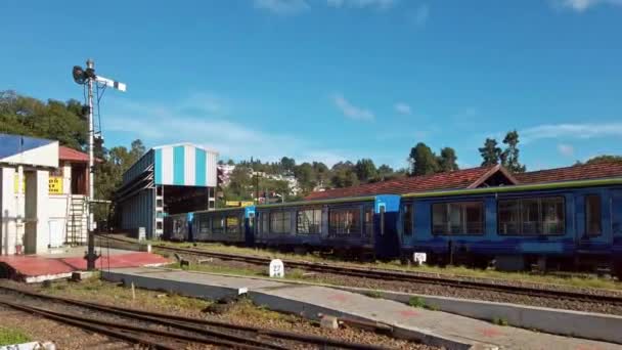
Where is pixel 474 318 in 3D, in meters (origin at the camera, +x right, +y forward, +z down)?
(2.84, 10.22, 2.50)

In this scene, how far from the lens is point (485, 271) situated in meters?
18.7

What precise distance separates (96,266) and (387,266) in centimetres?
1066

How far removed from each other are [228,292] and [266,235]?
19.6 meters

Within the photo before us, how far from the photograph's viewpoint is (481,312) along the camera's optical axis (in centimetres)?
1017

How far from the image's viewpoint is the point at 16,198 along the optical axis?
27.0 meters

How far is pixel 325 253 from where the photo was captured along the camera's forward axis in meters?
28.2

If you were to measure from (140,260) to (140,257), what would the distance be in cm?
117

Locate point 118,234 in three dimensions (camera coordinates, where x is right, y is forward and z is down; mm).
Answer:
(-24101, 73500, 7480)

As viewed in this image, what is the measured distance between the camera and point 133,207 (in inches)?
2781

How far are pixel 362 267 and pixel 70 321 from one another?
11.4 metres

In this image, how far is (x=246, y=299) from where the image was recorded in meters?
12.8

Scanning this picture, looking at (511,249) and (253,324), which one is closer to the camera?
(253,324)

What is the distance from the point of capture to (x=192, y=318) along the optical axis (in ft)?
36.1

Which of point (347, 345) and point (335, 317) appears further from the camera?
point (335, 317)

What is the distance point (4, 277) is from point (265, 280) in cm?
1131

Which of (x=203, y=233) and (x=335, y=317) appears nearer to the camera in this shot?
(x=335, y=317)

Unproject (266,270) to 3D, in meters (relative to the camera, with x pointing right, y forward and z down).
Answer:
(-1.51, 19.97, 3.25)

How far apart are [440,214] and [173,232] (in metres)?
38.1

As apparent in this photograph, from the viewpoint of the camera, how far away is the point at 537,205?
58.4 feet

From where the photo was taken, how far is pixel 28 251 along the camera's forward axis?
2702 cm

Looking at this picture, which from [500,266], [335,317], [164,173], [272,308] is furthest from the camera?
[164,173]

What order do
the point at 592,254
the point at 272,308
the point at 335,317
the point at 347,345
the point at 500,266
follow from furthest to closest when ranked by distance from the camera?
the point at 500,266 > the point at 592,254 > the point at 272,308 > the point at 335,317 > the point at 347,345
